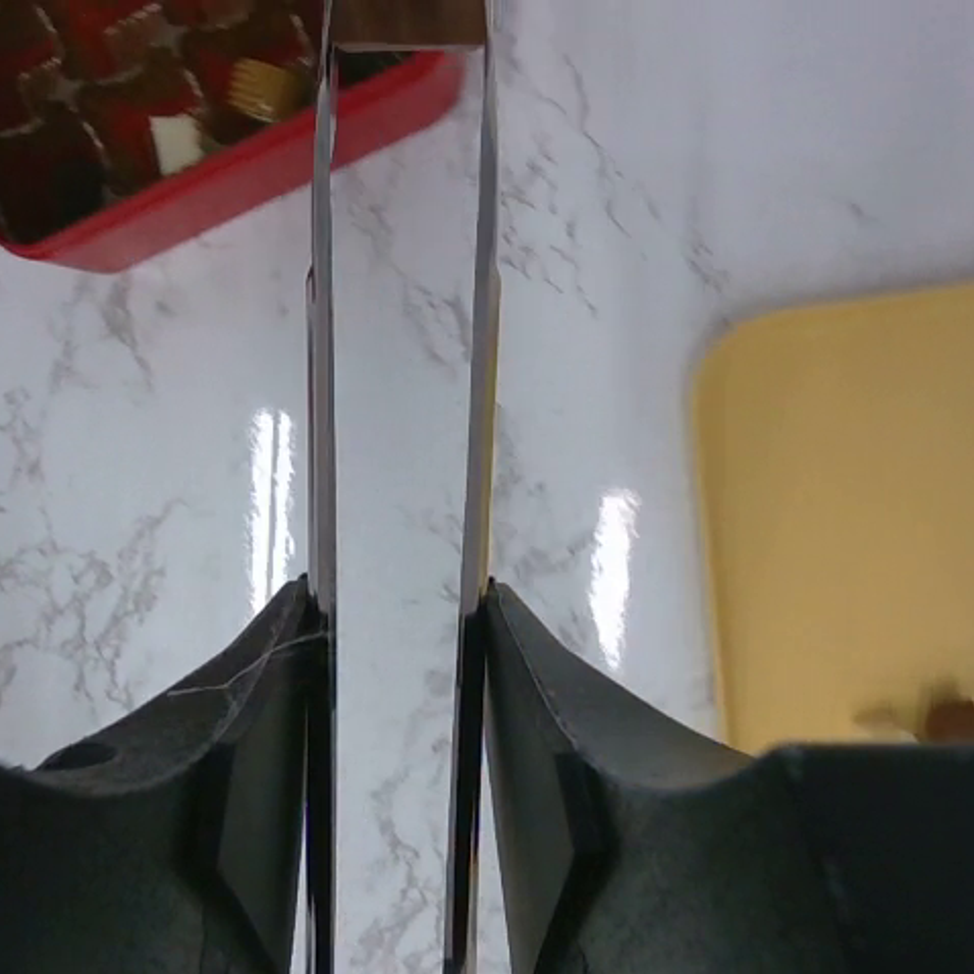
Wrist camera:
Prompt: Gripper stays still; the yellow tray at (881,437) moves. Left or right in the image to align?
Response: left

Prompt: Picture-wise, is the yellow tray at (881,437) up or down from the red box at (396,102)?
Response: down

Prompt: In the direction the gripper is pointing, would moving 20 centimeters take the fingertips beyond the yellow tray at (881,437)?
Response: yes

